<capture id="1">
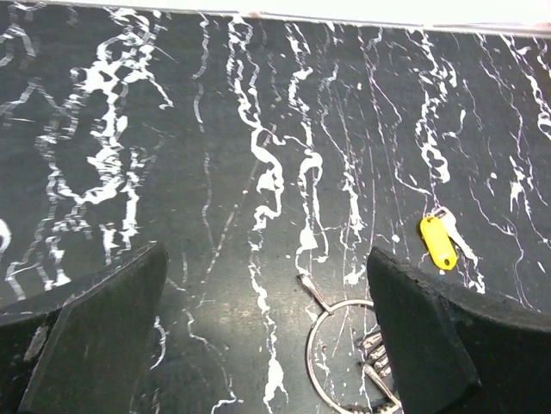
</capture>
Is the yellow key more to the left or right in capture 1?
right
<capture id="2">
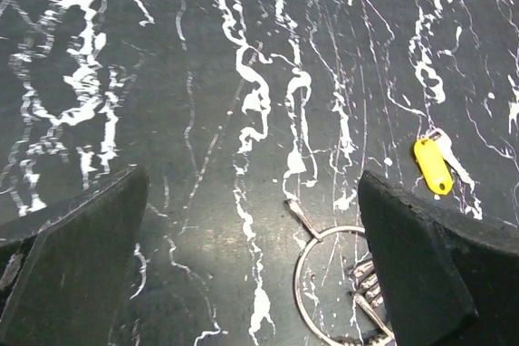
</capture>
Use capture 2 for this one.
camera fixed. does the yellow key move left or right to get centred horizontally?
left
